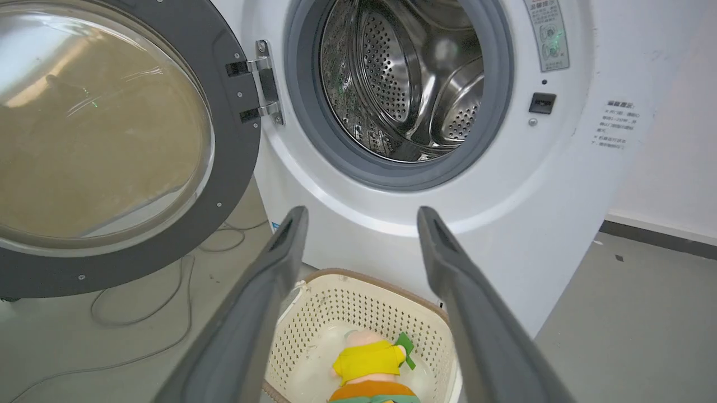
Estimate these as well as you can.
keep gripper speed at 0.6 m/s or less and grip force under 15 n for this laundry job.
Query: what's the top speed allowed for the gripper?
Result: the gripper can go up to 0.6 m/s.
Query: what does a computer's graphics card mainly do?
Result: renders images for the display
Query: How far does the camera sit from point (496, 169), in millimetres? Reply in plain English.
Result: The depth is 365 mm.
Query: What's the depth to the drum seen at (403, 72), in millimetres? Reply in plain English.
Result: Somewhere near 734 mm.
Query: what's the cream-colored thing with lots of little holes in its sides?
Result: a plastic laundry basket
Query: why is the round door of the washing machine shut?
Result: it isn't shut, the round door is swung wide open.
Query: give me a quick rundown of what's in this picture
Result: a gripper is reaching toward a white front-loading machine that's standing open, with a basket holding something colorful on the floor below it.
